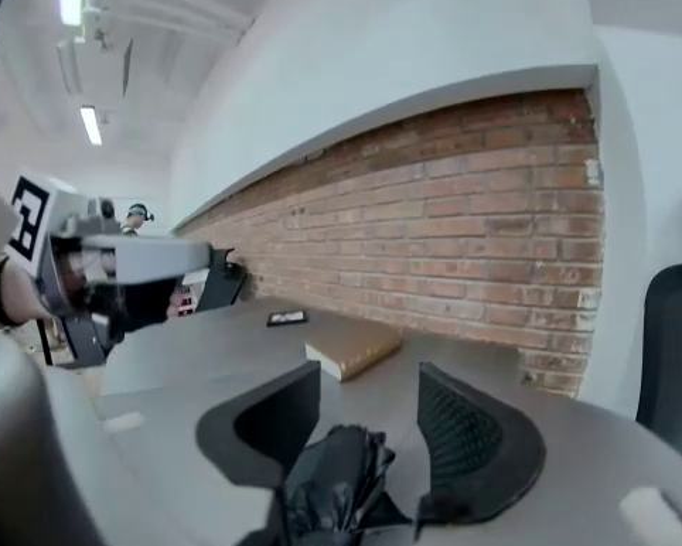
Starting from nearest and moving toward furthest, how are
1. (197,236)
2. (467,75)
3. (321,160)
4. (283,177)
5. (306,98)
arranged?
(467,75), (306,98), (321,160), (283,177), (197,236)

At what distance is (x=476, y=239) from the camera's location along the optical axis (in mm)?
488

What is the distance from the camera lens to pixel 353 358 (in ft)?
1.517

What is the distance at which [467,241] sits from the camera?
50.4cm

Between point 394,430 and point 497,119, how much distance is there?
0.735 m

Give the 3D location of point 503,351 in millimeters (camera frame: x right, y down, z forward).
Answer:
(410, 212, 443)

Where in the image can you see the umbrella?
(331,492)

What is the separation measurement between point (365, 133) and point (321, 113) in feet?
0.552

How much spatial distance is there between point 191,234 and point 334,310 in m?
2.784

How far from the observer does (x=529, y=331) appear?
1.367 ft

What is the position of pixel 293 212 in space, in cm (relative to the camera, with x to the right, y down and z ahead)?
(-23.2, -28.6, 99.7)

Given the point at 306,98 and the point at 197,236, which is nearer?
the point at 306,98

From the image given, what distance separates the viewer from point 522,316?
0.427m

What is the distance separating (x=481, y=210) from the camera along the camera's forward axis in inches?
18.28

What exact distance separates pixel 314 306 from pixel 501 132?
0.945 metres

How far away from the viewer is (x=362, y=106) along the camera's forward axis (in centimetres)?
50.4

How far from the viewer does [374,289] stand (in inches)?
29.17

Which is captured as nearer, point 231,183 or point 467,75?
point 467,75
